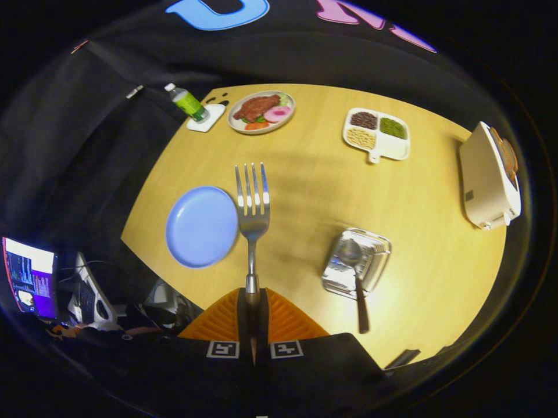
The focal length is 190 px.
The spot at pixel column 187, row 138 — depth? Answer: About 55.3 centimetres.
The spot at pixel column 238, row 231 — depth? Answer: About 37.9 centimetres.
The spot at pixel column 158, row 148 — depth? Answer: About 83.6 centimetres.
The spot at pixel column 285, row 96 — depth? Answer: About 47.3 centimetres.
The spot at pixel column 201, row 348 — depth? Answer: About 5.3 centimetres.
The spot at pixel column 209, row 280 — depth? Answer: About 35.9 centimetres.
